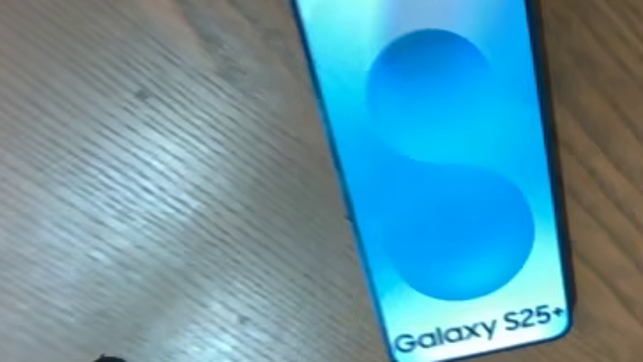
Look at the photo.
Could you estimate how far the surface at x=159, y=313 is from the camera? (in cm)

23.8 cm.

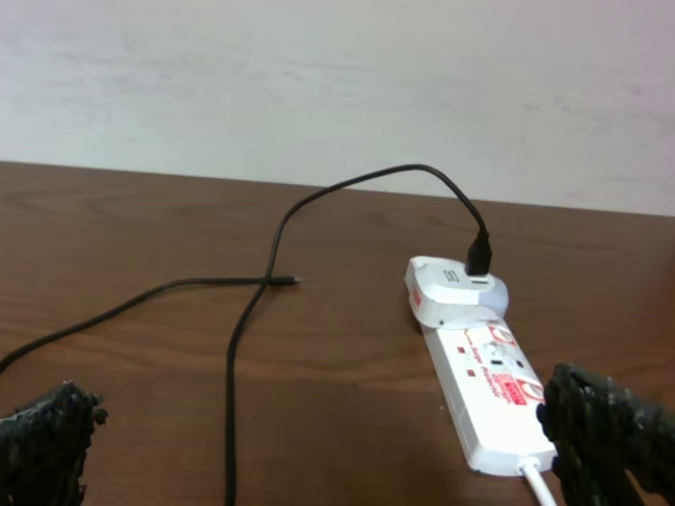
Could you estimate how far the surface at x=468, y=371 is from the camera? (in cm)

30.7 cm.

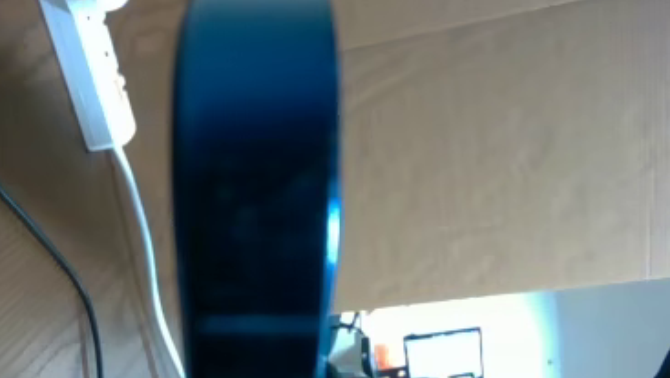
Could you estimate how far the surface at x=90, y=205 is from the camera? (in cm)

44.1 cm.

